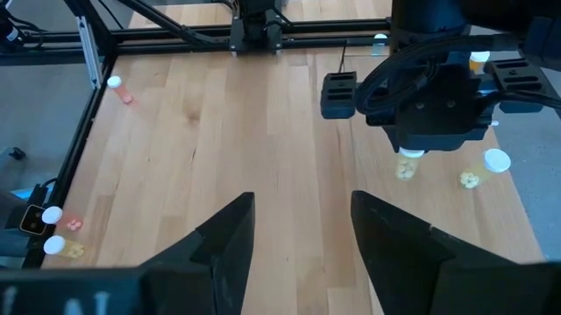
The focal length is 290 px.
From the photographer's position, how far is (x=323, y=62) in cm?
66.3

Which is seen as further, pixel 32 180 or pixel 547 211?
pixel 32 180

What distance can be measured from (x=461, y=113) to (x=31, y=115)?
220.8cm

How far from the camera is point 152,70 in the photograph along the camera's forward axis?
0.674m

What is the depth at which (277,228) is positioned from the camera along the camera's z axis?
0.480 metres

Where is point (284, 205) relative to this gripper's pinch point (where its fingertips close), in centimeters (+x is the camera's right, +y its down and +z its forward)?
(-0.1, 7.1, 39.0)

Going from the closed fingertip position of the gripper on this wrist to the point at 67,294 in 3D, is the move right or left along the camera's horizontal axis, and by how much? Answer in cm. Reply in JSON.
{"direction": "left", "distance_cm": 3.7}

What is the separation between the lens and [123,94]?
60.9 cm

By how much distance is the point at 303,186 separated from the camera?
515 millimetres

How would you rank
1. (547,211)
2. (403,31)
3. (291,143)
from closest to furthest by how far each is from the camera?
(403,31) < (291,143) < (547,211)

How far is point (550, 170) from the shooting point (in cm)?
134.5

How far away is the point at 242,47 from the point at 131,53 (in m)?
0.288

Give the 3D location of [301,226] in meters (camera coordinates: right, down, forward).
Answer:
(0.039, 0.122, 0.480)

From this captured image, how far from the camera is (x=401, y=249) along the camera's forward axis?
69mm

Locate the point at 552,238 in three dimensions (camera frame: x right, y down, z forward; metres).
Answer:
(1.179, 0.361, 1.192)

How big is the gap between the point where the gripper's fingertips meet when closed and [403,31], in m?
0.173

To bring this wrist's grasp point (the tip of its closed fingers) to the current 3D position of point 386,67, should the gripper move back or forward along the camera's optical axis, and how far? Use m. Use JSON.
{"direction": "forward", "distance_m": 0.120}

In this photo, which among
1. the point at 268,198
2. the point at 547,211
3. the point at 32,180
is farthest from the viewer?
the point at 32,180

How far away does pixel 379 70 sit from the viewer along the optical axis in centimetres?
23.5

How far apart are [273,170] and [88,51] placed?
50.9 centimetres

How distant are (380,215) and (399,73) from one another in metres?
0.186

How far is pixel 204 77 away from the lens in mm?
655

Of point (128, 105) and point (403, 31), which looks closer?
point (403, 31)

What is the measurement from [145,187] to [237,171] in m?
0.176

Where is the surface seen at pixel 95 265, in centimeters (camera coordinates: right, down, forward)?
(-30.7, 18.5, 46.2)

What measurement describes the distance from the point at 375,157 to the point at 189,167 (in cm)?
35.9
